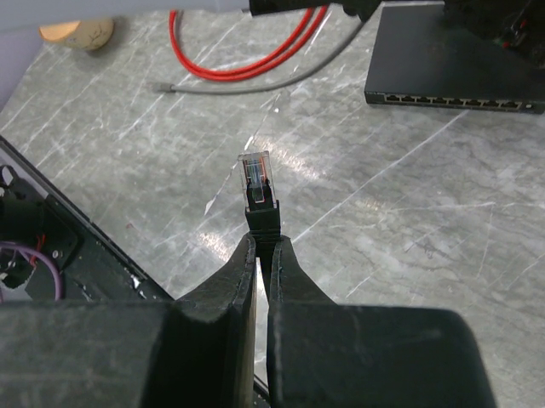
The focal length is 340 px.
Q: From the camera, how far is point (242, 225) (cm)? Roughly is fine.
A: 38 cm.
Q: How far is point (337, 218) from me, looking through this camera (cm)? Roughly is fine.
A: 35 cm.
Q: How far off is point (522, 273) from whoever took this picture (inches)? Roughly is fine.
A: 11 in.
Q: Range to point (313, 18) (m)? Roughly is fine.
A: 0.41 m.
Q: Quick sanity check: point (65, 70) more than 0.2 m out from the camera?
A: Yep.
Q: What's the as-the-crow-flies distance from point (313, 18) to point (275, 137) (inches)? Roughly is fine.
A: 6 in.
